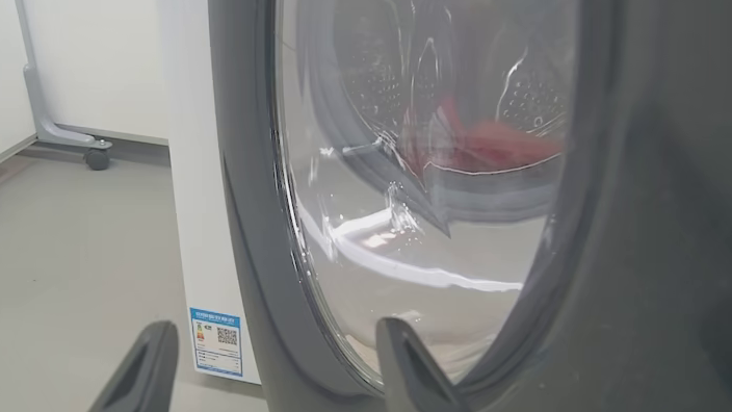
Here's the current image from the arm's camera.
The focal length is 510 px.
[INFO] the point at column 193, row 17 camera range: 0.404 meters
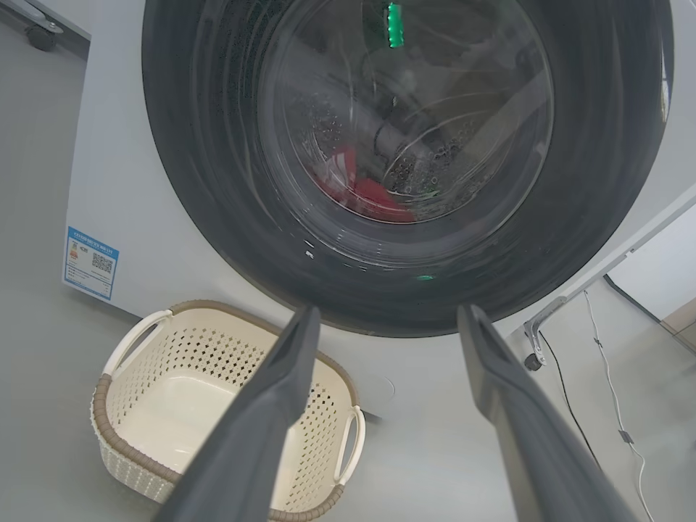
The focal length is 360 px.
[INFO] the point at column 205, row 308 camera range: 0.457 meters
